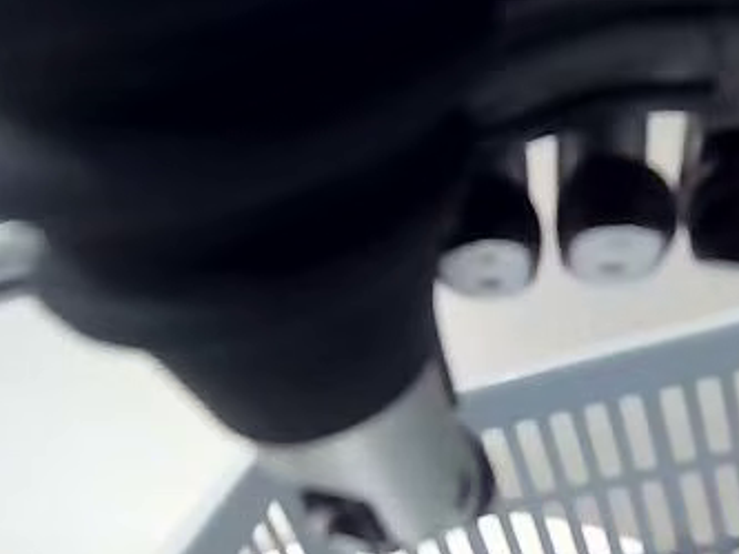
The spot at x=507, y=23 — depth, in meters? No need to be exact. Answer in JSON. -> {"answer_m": 0.08}
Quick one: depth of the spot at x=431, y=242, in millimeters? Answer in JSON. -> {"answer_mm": 79}
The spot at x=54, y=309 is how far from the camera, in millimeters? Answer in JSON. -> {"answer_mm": 79}
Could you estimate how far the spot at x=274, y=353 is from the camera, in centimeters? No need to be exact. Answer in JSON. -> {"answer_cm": 7}
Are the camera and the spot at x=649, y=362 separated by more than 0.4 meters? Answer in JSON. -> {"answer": false}
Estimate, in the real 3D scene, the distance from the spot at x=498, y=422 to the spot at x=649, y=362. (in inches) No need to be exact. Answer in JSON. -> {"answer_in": 3}
